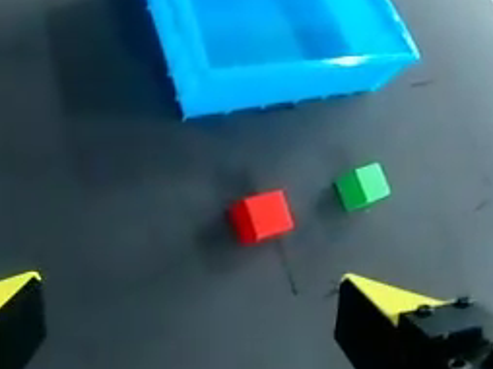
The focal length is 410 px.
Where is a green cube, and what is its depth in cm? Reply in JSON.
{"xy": [363, 183], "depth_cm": 30.6}
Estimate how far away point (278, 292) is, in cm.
27.9
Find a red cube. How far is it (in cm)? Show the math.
Location: (259, 218)
Edge pixels: (232, 227), (289, 208)
Apparent span = √((289 − 232)² + (227 − 208)²) = 60 px
Physical span ≈ 4.3 cm
Depth = focal length × physical span / apparent span = 410 × 4.3 / 60 = 29.4 cm
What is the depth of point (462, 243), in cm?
34.4
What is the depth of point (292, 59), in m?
0.379
